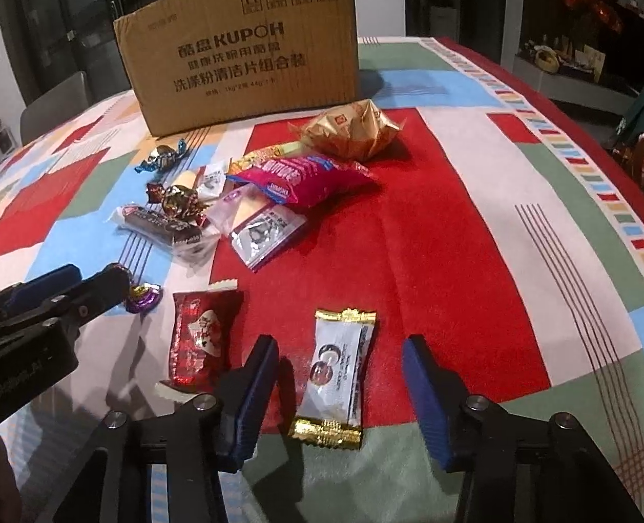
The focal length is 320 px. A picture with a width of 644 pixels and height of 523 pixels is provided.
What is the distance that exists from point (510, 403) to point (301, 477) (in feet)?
0.284

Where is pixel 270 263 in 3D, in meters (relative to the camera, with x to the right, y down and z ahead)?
(-0.027, 0.001, 0.166)

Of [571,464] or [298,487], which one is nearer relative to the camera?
[571,464]

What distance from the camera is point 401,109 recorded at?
27.1 cm

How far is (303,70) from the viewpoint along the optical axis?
25.2 centimetres

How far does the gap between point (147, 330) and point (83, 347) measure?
51 millimetres

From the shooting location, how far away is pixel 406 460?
97 mm

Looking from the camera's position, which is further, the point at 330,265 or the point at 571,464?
the point at 330,265

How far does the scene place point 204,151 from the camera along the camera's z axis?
26.1 centimetres

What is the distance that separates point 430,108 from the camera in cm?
26.7

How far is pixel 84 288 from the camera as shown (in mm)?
113

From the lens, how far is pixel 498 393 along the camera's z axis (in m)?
0.106

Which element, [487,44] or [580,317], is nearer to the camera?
[580,317]

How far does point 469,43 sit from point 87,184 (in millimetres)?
3431

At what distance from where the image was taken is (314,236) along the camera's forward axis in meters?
0.174

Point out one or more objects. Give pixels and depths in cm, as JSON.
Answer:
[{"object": "gold crinkled packet", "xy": [353, 128], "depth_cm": 19.0}, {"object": "dark red foil packet", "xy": [201, 339], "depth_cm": 12.1}, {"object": "magenta bag", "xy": [305, 174], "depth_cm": 16.3}]

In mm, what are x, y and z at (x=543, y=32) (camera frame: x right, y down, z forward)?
(1602, -1698, 1416)

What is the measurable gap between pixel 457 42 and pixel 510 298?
11.774 ft
